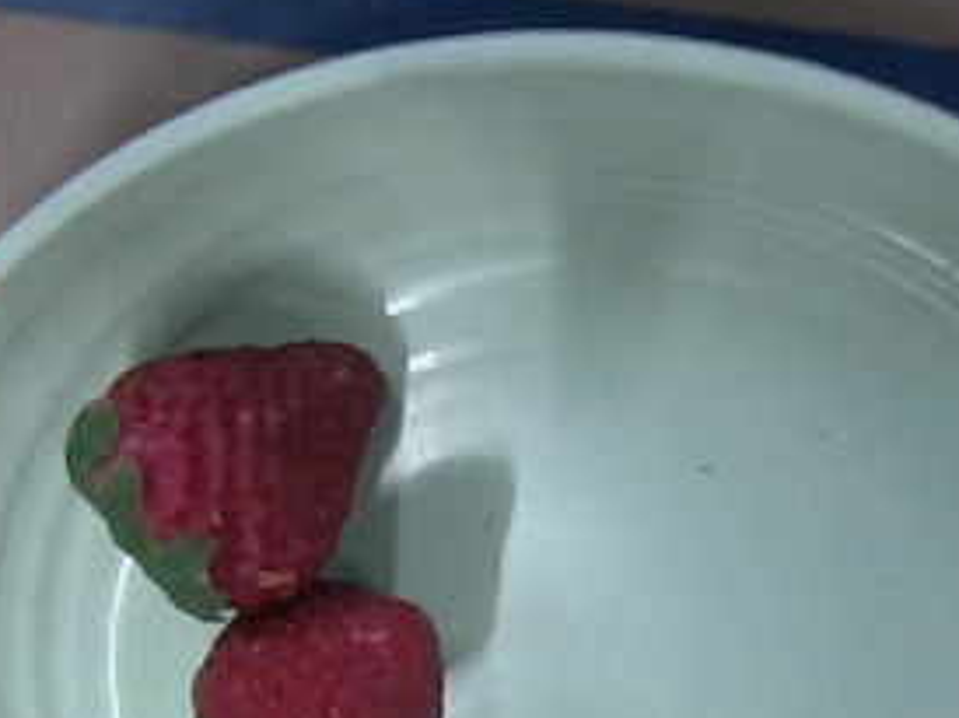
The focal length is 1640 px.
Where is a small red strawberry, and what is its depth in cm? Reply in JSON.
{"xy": [323, 684], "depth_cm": 19.8}
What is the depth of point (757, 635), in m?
0.210
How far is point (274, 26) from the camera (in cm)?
18.5
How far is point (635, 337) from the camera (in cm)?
19.1
